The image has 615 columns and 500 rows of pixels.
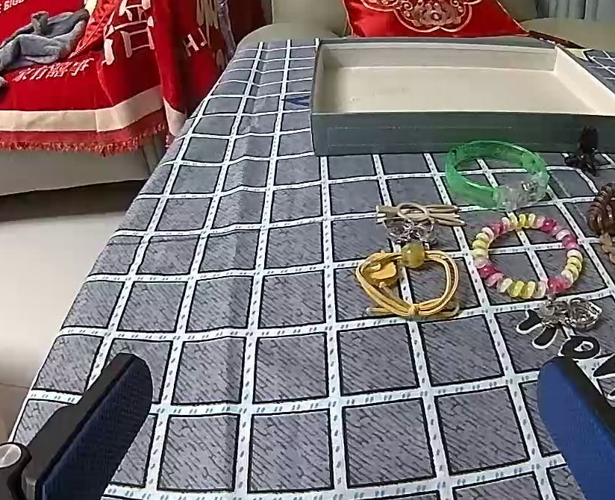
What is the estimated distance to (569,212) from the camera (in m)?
0.267

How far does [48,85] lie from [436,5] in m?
0.946

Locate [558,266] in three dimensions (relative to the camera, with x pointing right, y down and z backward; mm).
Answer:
(141, 11, -233)

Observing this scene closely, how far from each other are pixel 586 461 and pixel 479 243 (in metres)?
0.178

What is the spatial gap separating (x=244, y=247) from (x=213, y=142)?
14.3cm

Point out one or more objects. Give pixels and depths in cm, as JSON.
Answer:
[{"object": "desk", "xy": [263, 387], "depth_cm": 19.9}]

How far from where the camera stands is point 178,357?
0.710 feet

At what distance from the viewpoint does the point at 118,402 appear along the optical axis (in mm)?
92

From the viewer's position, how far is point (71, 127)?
981mm

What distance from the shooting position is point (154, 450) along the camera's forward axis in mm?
177

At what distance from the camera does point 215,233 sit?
28.7cm

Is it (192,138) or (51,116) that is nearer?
(192,138)

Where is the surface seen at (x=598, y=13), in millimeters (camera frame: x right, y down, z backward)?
(789, -643, -949)

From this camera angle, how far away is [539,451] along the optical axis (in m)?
0.156

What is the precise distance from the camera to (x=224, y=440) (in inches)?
7.08

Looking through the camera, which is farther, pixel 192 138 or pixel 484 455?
pixel 192 138

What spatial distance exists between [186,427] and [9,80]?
1.209 meters

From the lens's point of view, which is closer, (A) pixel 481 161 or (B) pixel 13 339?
(A) pixel 481 161
